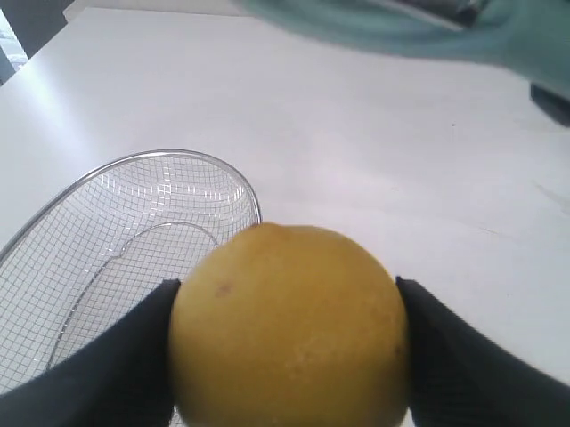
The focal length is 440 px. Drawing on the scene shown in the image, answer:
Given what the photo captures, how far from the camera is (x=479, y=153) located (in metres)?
0.480

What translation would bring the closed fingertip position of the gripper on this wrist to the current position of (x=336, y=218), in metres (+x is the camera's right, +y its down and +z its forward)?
(0.052, -0.007, 0.321)

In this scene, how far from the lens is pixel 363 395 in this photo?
0.084m

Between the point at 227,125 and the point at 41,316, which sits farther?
the point at 227,125

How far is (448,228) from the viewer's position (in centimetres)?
41.7

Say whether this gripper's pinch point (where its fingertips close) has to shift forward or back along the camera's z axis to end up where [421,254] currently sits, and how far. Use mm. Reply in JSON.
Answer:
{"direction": "forward", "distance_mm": 281}

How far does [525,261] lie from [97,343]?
39.0cm

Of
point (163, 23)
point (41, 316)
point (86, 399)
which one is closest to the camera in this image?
point (86, 399)

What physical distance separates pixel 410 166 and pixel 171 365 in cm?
42.2

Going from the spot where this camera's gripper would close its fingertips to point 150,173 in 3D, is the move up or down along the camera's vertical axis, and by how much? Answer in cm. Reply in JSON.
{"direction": "up", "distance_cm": 5.1}

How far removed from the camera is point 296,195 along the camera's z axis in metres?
0.469

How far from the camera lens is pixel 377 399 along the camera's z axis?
0.085m

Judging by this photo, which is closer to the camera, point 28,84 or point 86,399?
point 86,399

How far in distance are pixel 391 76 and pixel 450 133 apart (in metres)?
0.135

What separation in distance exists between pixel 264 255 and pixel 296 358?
0.88 inches

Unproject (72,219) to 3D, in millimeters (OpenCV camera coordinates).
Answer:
(-192, 23, 402)

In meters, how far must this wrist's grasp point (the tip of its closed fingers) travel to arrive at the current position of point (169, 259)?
0.313

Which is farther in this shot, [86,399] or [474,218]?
[474,218]

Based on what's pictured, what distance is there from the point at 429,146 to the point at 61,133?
18.63 inches

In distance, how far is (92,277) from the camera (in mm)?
401

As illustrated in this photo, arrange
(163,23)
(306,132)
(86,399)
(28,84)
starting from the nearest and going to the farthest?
(86,399), (306,132), (28,84), (163,23)

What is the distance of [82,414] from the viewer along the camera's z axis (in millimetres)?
61

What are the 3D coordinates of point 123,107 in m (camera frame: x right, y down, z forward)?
(-0.225, -0.122, 0.620)

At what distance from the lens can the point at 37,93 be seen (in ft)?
2.204

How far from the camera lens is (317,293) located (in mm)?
88

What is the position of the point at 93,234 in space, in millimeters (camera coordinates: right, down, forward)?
(-177, 38, 412)

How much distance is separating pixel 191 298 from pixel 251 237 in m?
0.019
